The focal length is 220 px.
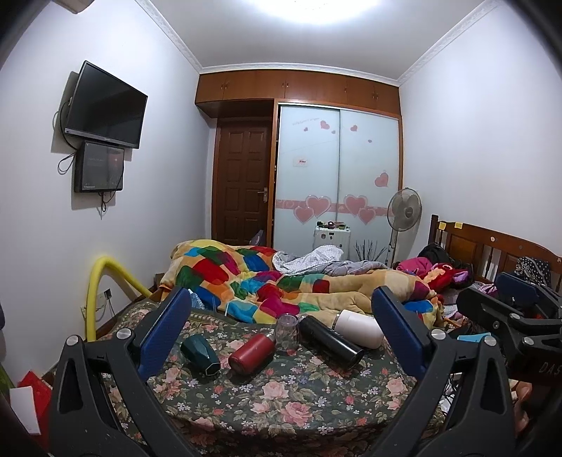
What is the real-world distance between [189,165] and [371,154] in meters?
2.202

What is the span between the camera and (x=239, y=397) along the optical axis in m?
0.338

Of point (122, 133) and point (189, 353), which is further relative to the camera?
point (122, 133)

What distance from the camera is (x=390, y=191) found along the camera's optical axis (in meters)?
2.355

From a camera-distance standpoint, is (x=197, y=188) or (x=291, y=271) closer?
(x=291, y=271)

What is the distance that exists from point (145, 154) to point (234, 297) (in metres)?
1.464

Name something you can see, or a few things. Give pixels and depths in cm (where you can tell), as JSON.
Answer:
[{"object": "green cup", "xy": [201, 355], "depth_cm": 38.9}, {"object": "clear glass", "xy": [286, 330]}, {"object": "red bottle", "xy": [251, 353], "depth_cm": 42.1}, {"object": "bright patchwork blanket", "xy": [281, 281], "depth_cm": 108.5}, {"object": "black bottle", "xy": [330, 339], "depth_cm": 46.7}, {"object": "bed", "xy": [281, 397], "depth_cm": 34.6}]

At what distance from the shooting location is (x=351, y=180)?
7.764ft

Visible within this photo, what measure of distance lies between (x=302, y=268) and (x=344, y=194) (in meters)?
1.437

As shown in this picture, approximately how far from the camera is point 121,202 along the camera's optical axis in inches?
50.09

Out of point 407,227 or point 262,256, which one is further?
point 407,227

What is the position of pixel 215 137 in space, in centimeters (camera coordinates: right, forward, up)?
(-100.2, 295.5, 134.3)

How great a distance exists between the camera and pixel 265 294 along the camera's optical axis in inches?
36.67

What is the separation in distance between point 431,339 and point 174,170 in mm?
2440

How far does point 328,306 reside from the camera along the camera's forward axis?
2.884 ft

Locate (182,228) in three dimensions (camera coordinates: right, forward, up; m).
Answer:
(-1.186, 2.387, -0.021)

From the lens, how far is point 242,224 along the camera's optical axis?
313.0cm

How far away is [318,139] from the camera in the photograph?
2324mm
